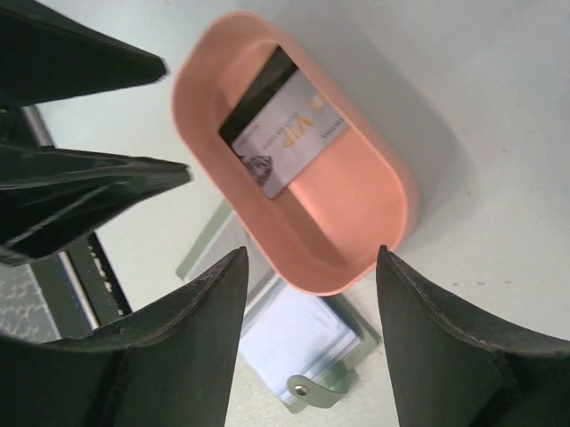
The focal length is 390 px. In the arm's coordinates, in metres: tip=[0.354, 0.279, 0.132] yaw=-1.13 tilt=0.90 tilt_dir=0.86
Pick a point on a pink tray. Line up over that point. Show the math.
Pink tray: at (341, 213)
Going straight down, the gripper lands at: (390, 225)
Error right in the image ~ -0.035 m
Error up in the image ~ 0.007 m
Image right, in the arm's axes = (cos(yaw), sin(yaw)) = (cos(-1.13), sin(-1.13)) = (0.427, -0.904)
Image up, in the arm's axes = (-sin(yaw), cos(yaw)) = (0.904, 0.427)
Move = error right * image right + error up * image up = -0.035 * (0.427, -0.904) + 0.007 * (0.904, 0.427) = (-0.009, 0.035) m
New position = tip + move = (0.354, 0.279) + (-0.009, 0.035) = (0.345, 0.314) m
Length of the move = sqrt((-0.009)**2 + 0.035**2) = 0.036 m
Lined up before the move (within 0.02 m)? 0.036 >= 0.02, so no
